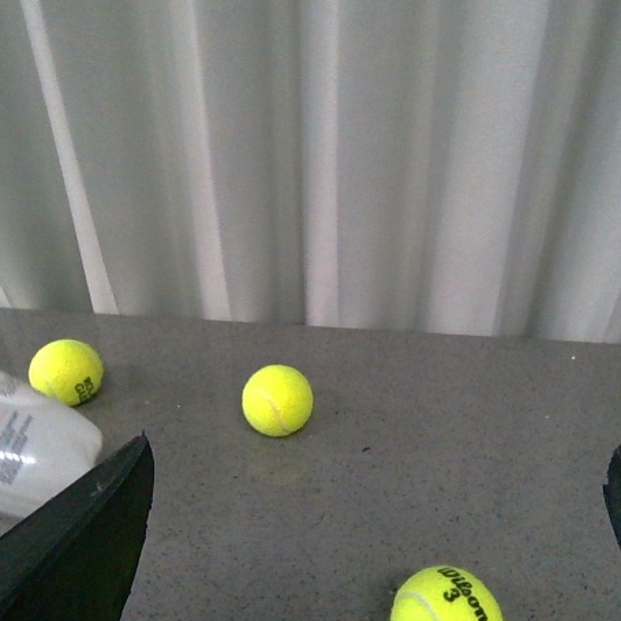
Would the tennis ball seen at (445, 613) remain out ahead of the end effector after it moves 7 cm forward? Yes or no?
yes
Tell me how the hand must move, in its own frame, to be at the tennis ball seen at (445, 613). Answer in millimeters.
right 59 mm; down 222 mm; forward 111 mm
